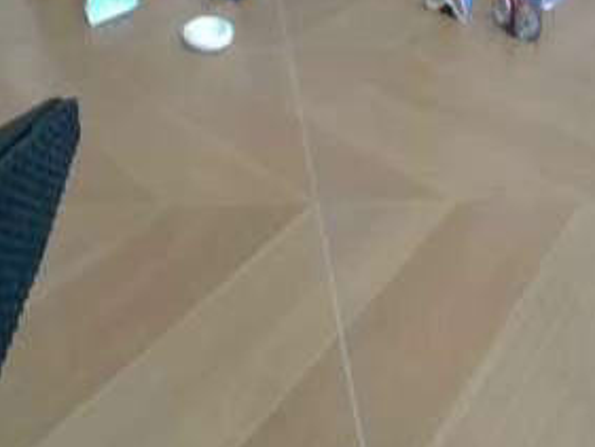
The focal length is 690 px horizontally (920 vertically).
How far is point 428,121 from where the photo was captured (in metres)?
1.08

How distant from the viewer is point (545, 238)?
0.90 metres

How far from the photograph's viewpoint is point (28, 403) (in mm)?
675

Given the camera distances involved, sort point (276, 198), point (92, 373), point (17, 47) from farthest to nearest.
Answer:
1. point (17, 47)
2. point (276, 198)
3. point (92, 373)

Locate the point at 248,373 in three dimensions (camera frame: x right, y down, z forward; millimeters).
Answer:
(-50, 113, 718)

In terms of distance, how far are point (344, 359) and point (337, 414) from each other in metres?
0.06

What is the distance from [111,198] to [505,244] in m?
0.52

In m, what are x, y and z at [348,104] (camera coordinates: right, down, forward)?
(0.084, -0.148, 1.101)

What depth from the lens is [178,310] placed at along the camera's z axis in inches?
30.31

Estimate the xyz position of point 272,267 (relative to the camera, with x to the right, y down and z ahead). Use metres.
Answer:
(-0.030, 0.037, 0.826)

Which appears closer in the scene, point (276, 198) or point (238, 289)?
point (238, 289)

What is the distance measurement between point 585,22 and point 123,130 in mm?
968

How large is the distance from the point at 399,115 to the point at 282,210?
0.932 feet

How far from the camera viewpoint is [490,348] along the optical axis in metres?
0.77

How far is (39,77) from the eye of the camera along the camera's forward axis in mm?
1085

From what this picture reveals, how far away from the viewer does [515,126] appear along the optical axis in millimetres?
1090

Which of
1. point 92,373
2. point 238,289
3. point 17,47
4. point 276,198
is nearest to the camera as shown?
point 92,373

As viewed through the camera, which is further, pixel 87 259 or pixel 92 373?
pixel 87 259

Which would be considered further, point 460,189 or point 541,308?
point 460,189

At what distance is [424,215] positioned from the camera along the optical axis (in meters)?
0.92

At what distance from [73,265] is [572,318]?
0.59 metres

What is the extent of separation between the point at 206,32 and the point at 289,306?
553mm

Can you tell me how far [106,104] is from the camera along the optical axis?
1047 millimetres
